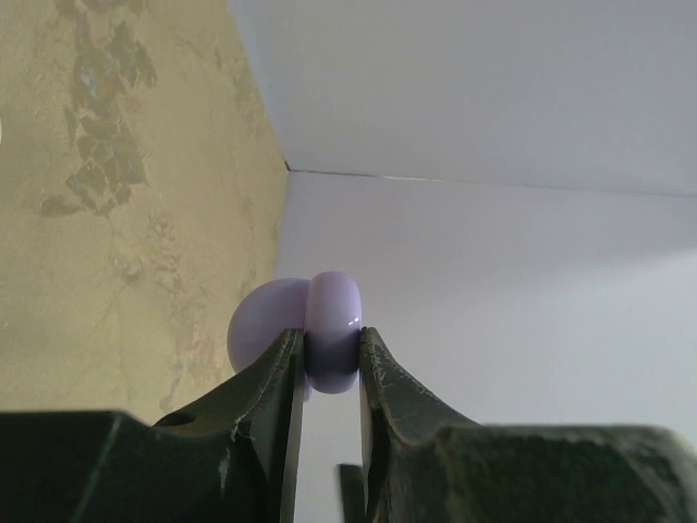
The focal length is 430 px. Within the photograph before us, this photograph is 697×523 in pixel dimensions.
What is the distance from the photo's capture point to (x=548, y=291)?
2.798 ft

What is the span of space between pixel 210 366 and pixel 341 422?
328 mm

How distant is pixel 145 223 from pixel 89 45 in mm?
140

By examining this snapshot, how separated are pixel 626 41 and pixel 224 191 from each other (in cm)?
55.8

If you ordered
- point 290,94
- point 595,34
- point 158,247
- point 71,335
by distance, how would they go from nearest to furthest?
point 71,335, point 158,247, point 595,34, point 290,94

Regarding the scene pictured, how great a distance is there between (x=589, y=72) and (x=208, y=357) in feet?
2.155

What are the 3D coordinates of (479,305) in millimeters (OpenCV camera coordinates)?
(250, 80, 843)

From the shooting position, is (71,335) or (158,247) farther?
(158,247)

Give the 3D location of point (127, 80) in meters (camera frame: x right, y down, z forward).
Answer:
(-0.175, -0.143, 0.325)

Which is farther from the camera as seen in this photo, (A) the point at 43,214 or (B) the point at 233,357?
(A) the point at 43,214

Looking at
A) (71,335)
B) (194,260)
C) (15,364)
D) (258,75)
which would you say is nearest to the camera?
(15,364)

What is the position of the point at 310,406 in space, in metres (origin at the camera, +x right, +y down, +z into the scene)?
(-0.080, 0.264, 0.788)

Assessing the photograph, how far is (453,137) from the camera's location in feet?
2.561

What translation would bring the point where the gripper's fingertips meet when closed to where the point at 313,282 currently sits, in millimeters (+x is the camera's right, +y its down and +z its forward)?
(-7, -18, 10)

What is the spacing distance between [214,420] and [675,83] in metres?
0.781

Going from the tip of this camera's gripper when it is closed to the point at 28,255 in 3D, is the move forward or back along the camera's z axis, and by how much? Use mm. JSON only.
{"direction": "forward", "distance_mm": 96}

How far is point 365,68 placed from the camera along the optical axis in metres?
0.628

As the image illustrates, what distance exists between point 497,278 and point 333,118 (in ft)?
1.473

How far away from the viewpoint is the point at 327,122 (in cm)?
76.3

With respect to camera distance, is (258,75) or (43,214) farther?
(258,75)

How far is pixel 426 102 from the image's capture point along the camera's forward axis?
27.26 inches

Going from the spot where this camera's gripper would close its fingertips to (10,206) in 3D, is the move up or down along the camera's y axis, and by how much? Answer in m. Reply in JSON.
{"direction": "up", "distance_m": 0.057}

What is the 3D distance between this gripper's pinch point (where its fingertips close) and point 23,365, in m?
0.214

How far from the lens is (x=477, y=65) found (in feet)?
1.993

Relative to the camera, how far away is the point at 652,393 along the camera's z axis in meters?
0.798

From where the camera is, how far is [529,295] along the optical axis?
2.787 ft

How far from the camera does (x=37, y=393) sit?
259 mm
